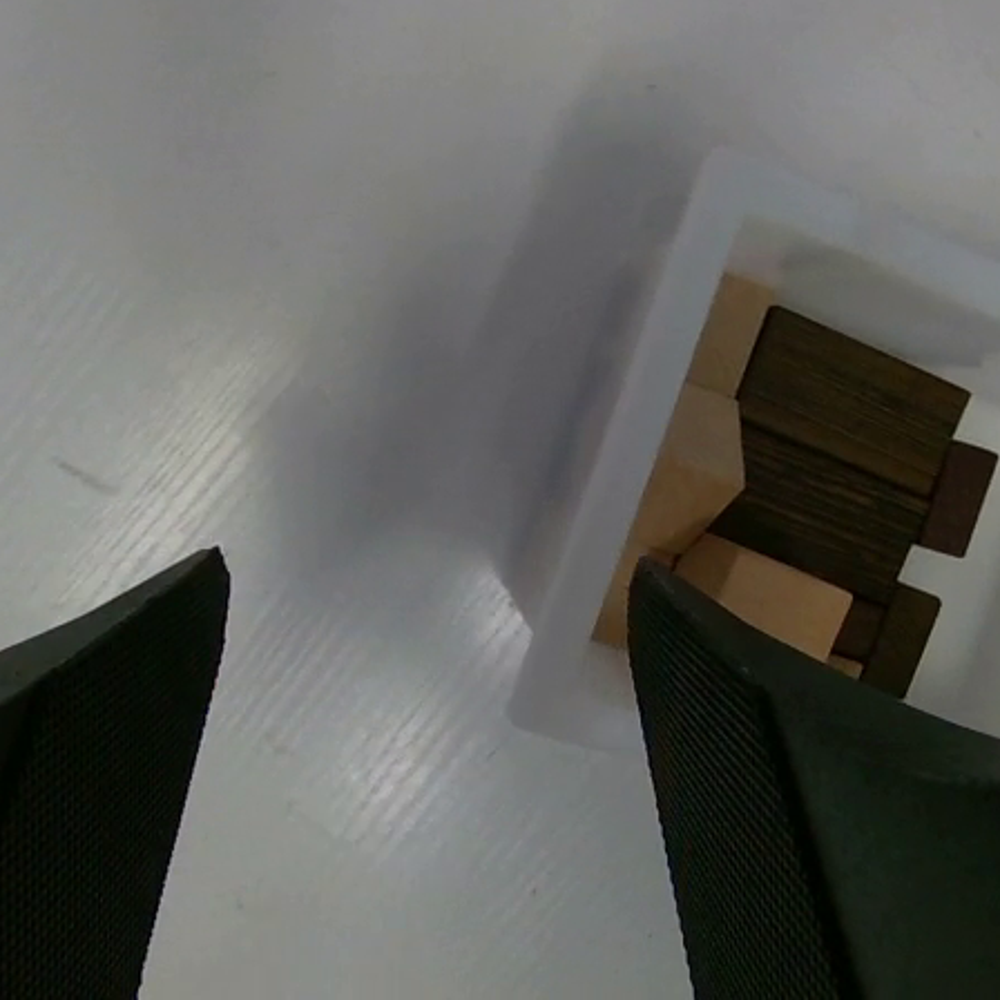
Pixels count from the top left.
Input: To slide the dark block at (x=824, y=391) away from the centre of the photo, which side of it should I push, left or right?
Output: Left
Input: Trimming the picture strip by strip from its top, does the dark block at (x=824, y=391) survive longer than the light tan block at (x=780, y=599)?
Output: No
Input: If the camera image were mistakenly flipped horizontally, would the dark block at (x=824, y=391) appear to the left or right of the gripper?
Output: Left
